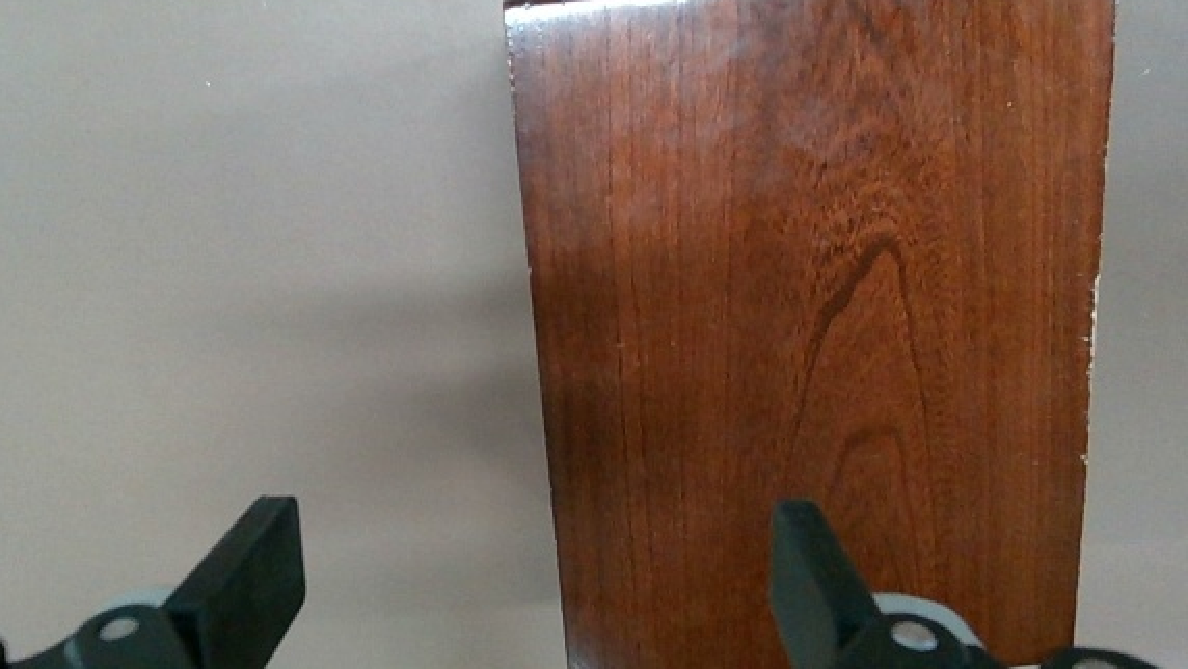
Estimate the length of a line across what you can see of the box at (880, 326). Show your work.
Physical size ≈ 25.3 cm
Endpoints: (538, 357), (1093, 307)
Apparent size = √((1093 − 538)² + (357 − 307)²) = 557 px
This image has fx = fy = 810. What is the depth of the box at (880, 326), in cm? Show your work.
Distance from the camera = focal length × physical size / apparent size = 810 × 25.3 / 557 = 36.8 cm
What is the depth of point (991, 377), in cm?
37.0
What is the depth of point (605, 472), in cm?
37.5
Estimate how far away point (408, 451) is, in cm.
59.0
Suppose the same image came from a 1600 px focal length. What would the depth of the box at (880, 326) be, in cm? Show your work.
Distance from the camera = focal length × physical size / apparent size = 1600 × 25.3 / 557 = 72.7 cm
